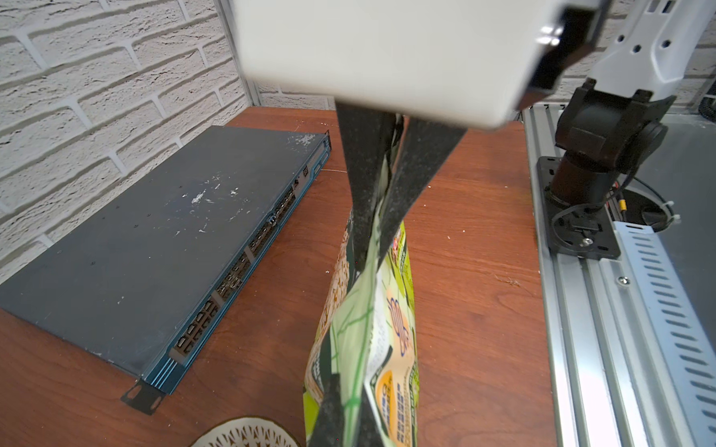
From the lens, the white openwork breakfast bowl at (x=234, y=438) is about 20.4 cm away.
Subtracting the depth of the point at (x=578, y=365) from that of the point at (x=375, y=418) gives -19.2 cm.
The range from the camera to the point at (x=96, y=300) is 29.4 cm.
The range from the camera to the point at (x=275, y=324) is 30.5 cm.
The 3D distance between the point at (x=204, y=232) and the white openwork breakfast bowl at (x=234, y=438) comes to 23.6 cm.
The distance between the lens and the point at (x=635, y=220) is 37.3 cm.
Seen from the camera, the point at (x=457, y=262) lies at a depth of 34.9 cm.
